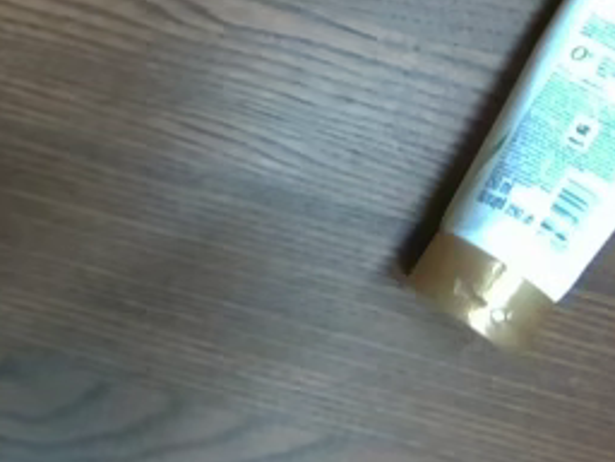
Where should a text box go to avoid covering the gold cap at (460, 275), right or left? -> Left.
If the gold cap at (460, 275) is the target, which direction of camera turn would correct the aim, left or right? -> Right.
